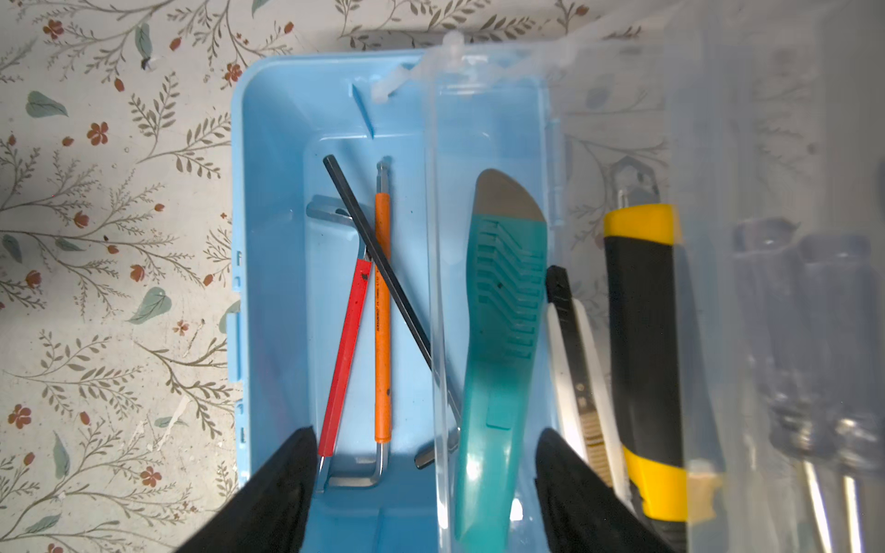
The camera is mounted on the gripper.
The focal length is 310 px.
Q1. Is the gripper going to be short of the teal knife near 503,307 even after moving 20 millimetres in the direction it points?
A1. Yes.

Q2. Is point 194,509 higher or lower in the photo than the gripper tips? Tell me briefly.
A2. Point 194,509 is lower in the photo.

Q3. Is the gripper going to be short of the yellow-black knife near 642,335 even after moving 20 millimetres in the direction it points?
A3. Yes.

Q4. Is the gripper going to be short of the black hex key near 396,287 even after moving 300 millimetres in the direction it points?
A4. No.

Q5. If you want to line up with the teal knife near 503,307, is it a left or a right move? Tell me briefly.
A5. Right.

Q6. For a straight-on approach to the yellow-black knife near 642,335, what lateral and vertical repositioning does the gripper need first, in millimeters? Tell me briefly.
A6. About 92 millimetres right and 6 millimetres up.

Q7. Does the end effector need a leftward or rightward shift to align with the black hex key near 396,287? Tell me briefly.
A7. Left, I think.

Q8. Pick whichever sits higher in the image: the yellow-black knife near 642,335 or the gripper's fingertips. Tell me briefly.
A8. In the image, the yellow-black knife near 642,335 appears higher than the gripper's fingertips.

